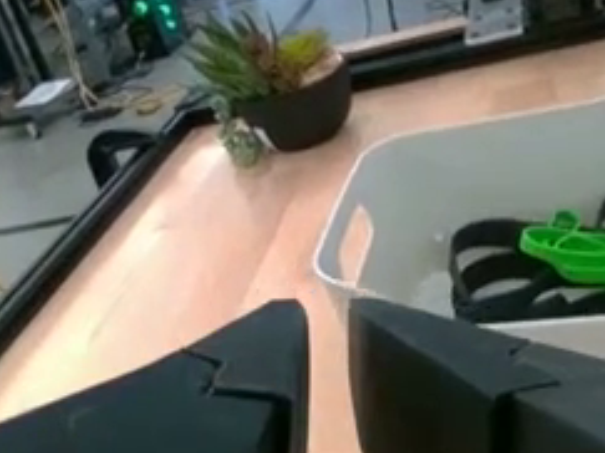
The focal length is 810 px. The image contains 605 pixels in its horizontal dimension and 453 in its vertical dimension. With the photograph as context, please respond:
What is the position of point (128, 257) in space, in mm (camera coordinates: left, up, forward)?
(128, -22, 584)

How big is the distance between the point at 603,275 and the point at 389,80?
43.8 cm

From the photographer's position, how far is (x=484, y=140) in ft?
1.305

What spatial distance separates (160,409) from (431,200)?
35.4cm

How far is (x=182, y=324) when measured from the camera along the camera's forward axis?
0.479 metres

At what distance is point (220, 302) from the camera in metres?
0.490

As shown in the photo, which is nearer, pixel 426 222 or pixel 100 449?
pixel 100 449

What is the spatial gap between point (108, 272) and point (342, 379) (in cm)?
24.4

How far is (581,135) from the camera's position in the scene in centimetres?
38.5

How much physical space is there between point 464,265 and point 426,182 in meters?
0.045

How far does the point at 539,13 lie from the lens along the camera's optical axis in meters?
0.704

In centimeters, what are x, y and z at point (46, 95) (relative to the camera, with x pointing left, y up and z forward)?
(144.2, 73.2, 439.3)

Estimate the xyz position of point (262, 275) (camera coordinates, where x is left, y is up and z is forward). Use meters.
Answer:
(0.026, -0.030, 0.504)

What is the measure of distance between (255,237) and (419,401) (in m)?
0.477

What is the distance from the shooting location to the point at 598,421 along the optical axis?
0.056 metres

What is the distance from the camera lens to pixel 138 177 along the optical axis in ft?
2.327

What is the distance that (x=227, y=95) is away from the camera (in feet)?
2.164

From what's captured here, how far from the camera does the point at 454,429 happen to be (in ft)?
0.230

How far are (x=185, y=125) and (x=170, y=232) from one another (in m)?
0.217
